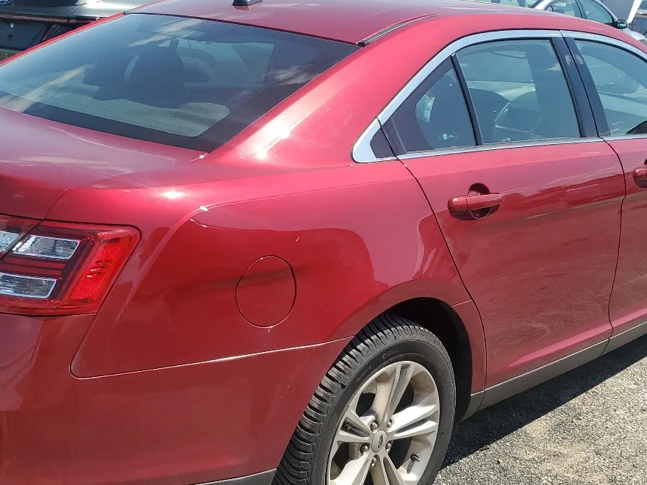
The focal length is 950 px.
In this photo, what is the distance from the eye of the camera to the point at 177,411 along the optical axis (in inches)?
91.1

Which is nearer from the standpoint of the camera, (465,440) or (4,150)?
(4,150)

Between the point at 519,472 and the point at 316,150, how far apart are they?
1.59 meters

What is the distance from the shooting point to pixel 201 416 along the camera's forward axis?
236 centimetres

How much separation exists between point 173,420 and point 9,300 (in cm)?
49

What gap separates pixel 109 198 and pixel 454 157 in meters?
1.25

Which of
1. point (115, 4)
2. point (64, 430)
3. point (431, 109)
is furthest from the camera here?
point (115, 4)

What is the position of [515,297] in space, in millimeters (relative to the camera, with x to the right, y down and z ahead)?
(654, 190, 3243)

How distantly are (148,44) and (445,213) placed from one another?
1233 millimetres

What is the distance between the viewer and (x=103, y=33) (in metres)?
3.57

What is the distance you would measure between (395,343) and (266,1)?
4.98 ft

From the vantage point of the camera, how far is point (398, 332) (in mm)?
2772

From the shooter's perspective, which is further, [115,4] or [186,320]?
[115,4]

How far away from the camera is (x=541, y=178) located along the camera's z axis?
328 cm

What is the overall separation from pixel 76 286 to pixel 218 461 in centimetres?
62

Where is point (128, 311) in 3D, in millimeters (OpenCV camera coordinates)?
(-450, 160, 2182)

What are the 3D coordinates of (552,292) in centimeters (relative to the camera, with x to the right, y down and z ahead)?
(83, 18, 343)

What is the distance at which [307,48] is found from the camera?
3.04 metres

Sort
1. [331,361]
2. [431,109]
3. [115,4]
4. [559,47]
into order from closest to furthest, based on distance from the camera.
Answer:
[331,361] → [431,109] → [559,47] → [115,4]

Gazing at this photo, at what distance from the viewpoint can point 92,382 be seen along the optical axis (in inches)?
85.6

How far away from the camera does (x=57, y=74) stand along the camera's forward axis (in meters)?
3.23

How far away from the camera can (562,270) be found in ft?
11.3

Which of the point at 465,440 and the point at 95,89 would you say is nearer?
the point at 95,89
